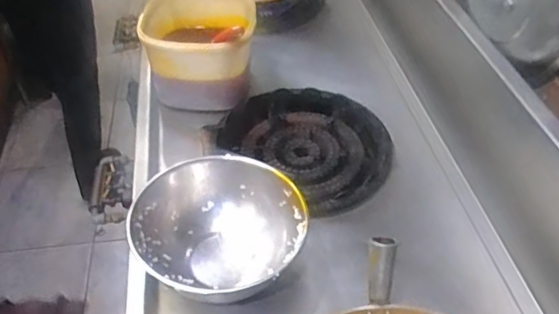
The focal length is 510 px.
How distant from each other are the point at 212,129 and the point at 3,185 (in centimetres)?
136.7

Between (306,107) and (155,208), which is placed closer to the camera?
(155,208)

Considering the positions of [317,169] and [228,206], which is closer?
[228,206]

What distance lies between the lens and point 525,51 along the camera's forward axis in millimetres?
832

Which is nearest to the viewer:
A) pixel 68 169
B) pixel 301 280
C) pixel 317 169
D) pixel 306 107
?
pixel 301 280

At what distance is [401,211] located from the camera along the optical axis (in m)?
0.85

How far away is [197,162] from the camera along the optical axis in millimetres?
817

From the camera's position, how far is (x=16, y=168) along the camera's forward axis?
79.71 inches

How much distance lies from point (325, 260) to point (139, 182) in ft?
1.25

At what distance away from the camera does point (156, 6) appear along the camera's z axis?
107.7cm

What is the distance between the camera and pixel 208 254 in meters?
0.82

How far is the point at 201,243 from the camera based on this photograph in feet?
2.71

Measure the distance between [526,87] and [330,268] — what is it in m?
0.44

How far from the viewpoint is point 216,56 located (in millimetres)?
968

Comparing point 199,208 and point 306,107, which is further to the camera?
point 306,107

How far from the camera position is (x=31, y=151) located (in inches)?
81.23

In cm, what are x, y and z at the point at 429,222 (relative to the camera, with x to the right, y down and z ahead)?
(23.7, 10.5, 82.5)

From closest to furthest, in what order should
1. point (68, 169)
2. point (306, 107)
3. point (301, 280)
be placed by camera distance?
point (301, 280)
point (306, 107)
point (68, 169)

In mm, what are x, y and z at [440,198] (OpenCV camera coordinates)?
(262, 68, 845)

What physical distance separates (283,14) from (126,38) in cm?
44.0

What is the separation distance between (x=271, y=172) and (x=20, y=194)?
154.2cm

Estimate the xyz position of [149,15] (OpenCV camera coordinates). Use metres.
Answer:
(-0.282, -0.304, 1.081)

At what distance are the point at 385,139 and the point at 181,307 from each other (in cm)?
47.9
